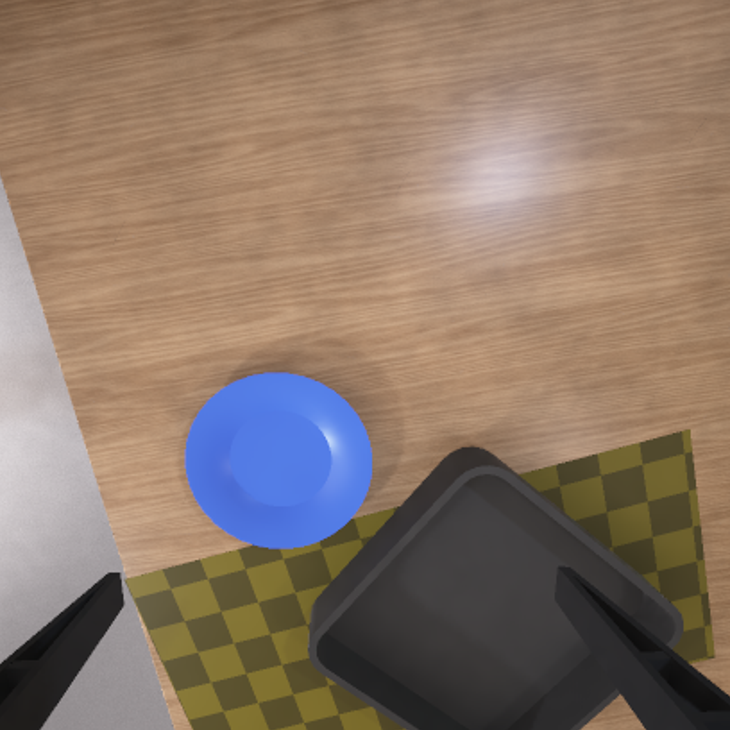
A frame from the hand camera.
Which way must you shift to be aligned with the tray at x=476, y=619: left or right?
right

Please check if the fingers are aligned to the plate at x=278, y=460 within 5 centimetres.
No

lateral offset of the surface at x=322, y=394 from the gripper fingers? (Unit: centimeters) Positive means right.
-1.2

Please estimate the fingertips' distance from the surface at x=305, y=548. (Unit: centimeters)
30.5

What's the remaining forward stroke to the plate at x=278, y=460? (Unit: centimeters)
26.1

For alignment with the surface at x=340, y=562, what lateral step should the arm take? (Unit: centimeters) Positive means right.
0.2

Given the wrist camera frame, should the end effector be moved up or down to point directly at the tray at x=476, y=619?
down

